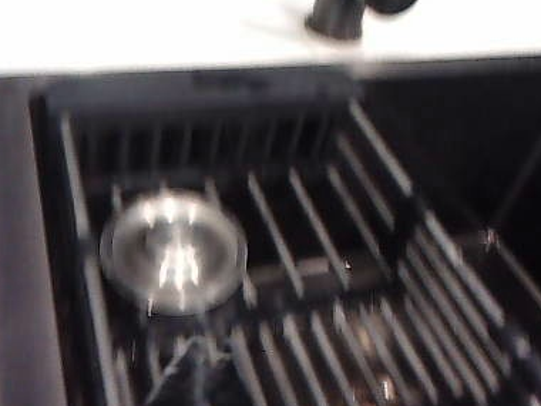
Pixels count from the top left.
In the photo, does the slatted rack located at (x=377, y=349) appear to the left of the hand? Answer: No.
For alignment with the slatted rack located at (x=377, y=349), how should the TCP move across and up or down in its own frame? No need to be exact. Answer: Right 7 cm, down 22 cm.
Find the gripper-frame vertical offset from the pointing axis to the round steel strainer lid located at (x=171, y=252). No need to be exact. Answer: Down 18 cm.
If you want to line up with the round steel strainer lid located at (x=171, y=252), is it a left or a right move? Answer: Left.
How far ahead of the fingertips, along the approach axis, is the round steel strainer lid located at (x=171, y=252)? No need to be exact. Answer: 22 cm.
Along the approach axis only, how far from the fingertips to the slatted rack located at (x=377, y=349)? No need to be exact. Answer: 19 cm.
